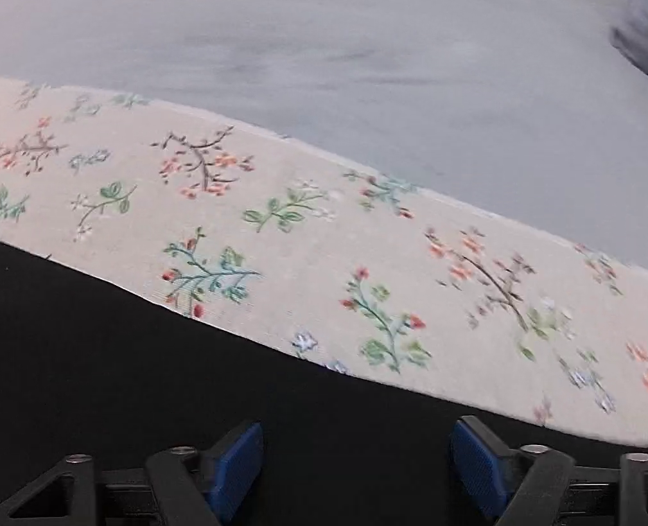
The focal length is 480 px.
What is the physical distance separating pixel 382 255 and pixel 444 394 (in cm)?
6.6

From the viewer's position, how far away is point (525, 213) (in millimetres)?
236

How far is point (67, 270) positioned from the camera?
0.593 ft

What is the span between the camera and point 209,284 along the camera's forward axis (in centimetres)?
18.7

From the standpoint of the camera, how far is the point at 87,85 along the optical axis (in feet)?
0.875

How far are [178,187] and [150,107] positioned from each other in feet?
0.227

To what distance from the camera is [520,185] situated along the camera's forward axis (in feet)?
0.822

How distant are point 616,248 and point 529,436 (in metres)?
0.133

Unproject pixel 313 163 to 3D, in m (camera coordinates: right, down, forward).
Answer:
(-0.005, -0.050, 0.238)

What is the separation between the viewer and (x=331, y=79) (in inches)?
11.60

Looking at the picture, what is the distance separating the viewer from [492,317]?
7.52 inches

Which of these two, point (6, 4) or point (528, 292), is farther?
point (6, 4)

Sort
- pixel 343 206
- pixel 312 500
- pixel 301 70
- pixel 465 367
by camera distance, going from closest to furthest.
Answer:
1. pixel 312 500
2. pixel 465 367
3. pixel 343 206
4. pixel 301 70

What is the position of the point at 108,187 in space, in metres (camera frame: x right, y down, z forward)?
(-0.103, -0.038, 0.214)

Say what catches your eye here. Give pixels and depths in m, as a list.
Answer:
- pale grey-blue bedsheet (327, 29): 0.346 m
- cloth (423, 279): 0.200 m

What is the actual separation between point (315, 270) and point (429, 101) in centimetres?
16.1

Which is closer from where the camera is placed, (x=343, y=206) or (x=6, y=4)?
(x=343, y=206)

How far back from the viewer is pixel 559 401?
0.169 m
